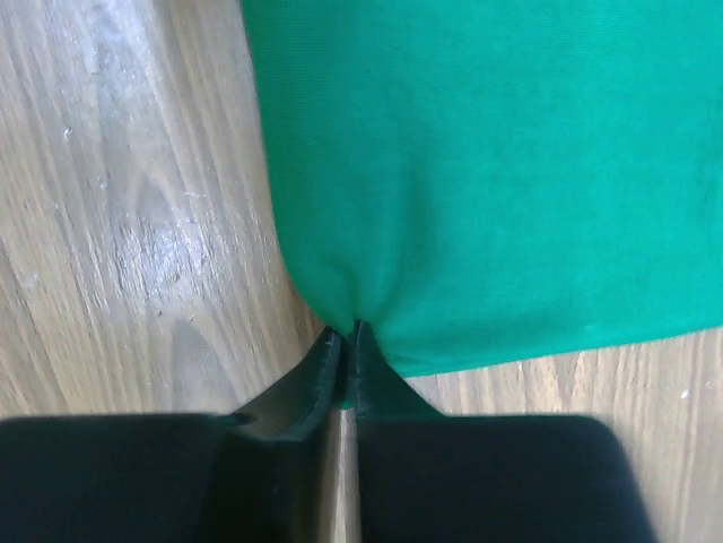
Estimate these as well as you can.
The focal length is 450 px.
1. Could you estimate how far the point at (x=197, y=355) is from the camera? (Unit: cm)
14.9 centimetres
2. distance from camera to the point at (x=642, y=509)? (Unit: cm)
2.9 centimetres
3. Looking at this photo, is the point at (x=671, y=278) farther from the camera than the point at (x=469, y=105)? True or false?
true
